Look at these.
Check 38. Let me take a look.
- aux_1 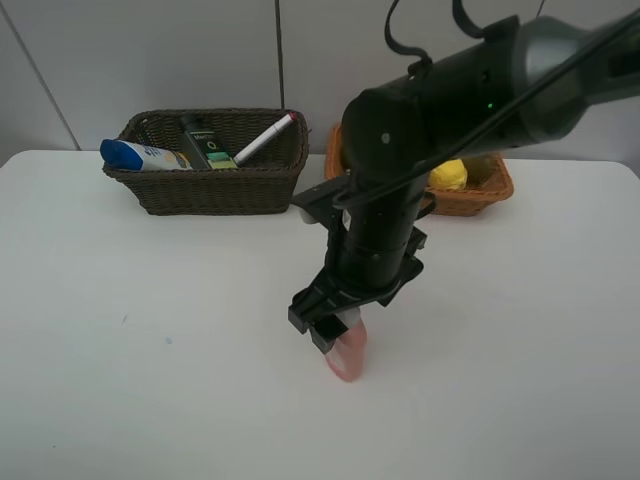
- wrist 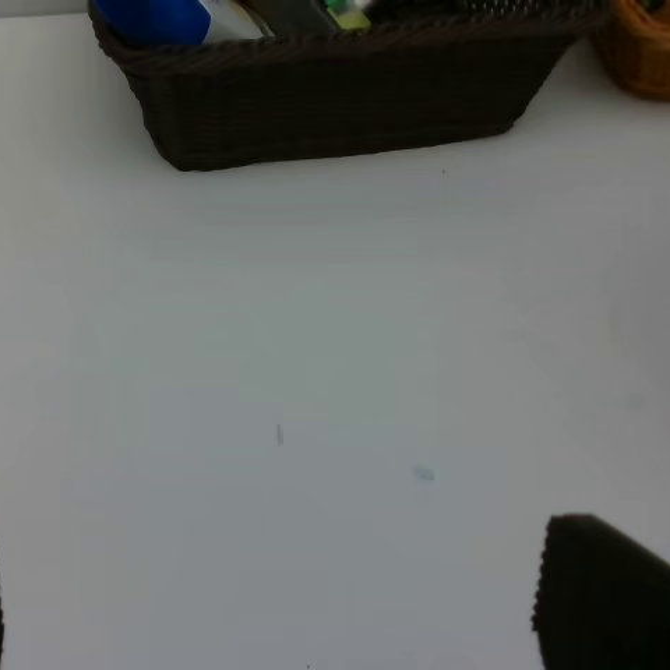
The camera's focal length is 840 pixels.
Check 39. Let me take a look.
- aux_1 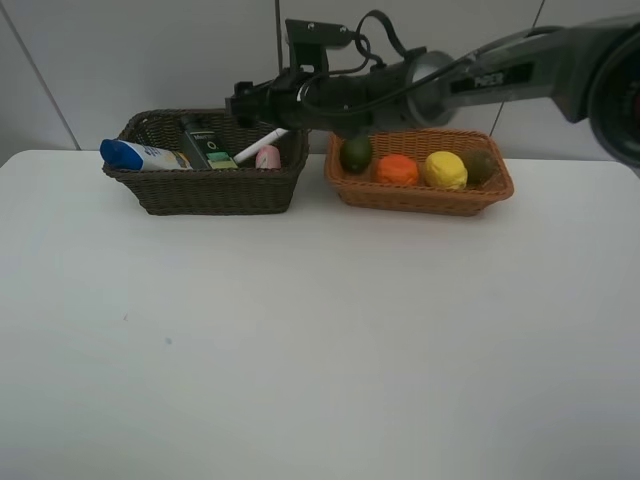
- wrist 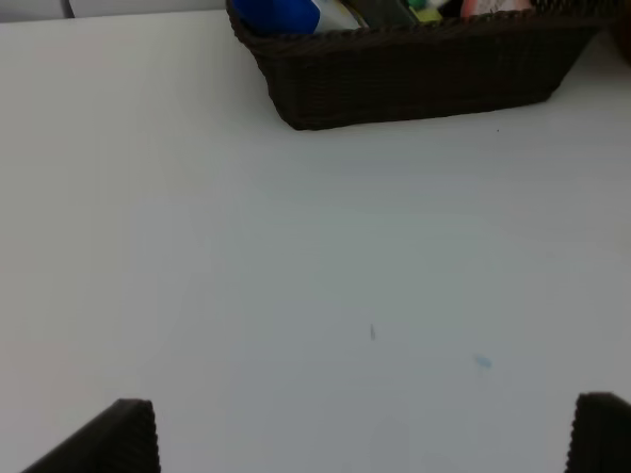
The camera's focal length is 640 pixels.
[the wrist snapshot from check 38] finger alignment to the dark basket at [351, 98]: right by 61 mm and up by 10 mm
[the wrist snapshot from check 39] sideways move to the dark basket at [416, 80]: right by 53 mm
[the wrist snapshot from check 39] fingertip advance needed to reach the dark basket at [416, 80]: 419 mm
